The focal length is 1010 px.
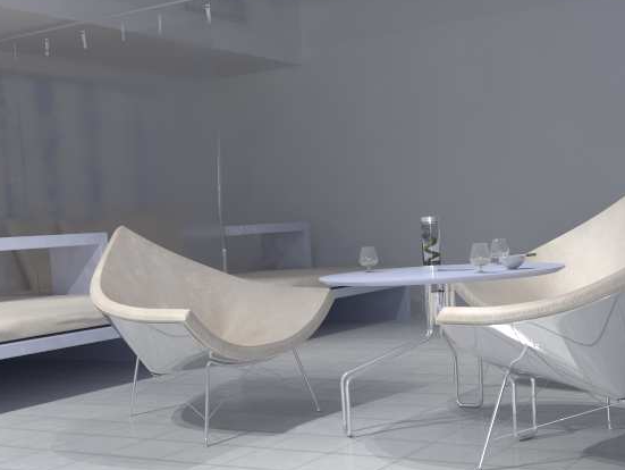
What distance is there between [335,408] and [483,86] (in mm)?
4077

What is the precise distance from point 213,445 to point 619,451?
4.28 ft

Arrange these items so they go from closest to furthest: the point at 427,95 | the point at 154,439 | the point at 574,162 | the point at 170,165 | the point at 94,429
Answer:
the point at 154,439
the point at 94,429
the point at 170,165
the point at 574,162
the point at 427,95

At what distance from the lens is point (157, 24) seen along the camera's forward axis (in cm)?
668

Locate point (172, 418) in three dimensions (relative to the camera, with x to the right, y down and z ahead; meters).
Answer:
(-0.54, 0.71, 3.88)

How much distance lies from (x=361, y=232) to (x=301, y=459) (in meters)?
4.98

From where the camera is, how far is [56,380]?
5.15m

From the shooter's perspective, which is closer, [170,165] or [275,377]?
[275,377]

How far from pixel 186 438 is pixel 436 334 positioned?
9.80ft

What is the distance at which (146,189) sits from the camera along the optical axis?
18.9ft

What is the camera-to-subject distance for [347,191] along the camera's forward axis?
8011mm

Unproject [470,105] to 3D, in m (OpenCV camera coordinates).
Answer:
(1.15, -0.95, 7.45)

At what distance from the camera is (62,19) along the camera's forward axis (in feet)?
19.7

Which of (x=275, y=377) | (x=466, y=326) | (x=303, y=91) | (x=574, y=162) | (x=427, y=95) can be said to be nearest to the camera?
(x=466, y=326)

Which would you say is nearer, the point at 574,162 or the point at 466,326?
the point at 466,326

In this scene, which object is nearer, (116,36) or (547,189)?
(116,36)

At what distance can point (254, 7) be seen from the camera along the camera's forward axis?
301 inches

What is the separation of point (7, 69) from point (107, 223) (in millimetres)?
1216

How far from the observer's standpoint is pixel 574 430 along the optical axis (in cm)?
322

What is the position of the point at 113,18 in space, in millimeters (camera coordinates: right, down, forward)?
(-1224, -1327, 6334)

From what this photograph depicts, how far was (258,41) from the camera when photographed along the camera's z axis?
7.66 meters

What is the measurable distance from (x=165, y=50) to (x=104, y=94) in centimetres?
53

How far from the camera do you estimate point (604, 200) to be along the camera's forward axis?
22.8ft
